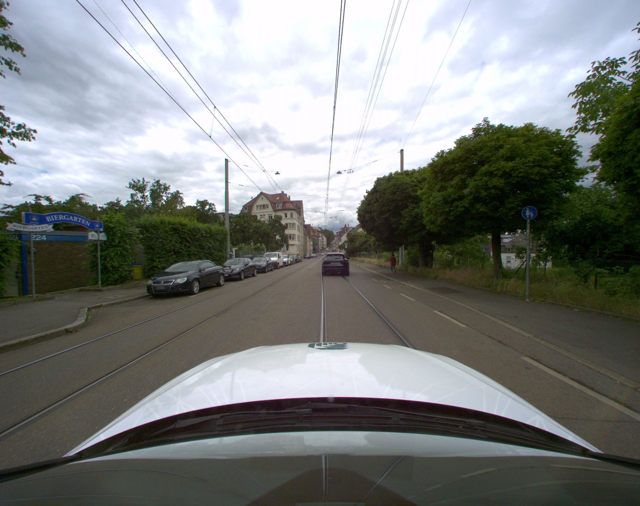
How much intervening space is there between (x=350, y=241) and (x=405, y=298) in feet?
134

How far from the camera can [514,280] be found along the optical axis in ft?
28.9

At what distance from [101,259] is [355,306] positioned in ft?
36.7

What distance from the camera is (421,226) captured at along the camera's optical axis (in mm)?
13382

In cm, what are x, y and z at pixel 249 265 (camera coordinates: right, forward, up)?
(-528, 1684, -98)

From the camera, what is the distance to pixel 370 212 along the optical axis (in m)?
16.5

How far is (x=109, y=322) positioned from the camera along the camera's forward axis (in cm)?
569

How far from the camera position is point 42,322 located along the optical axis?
5.57 meters

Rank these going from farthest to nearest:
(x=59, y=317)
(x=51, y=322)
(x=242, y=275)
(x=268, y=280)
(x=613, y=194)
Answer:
1. (x=242, y=275)
2. (x=268, y=280)
3. (x=59, y=317)
4. (x=51, y=322)
5. (x=613, y=194)

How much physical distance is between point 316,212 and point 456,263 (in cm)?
1246

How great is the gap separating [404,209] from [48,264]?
1753cm

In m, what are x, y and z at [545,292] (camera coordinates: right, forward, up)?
(7.02, 7.61, -1.29)

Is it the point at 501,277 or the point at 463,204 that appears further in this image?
the point at 501,277

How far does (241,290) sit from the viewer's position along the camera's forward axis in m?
10.5

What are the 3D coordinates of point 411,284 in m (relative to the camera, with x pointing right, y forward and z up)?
(4.46, 12.29, -1.65)

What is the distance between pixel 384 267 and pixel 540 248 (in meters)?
13.7

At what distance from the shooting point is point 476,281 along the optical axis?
11.0 m

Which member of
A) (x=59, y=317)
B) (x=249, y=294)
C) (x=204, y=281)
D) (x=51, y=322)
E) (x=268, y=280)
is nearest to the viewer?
(x=51, y=322)

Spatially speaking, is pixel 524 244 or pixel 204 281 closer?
pixel 204 281

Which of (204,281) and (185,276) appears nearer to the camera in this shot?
(185,276)

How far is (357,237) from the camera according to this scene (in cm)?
4831

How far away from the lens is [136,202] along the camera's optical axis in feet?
223

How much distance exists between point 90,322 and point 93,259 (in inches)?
253
